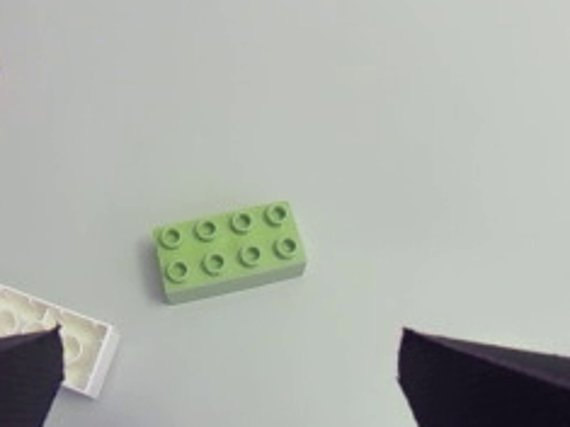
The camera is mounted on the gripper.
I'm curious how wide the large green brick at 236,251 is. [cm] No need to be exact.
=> 3 cm
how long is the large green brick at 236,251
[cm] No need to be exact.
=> 6 cm
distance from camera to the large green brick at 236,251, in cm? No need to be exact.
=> 24 cm
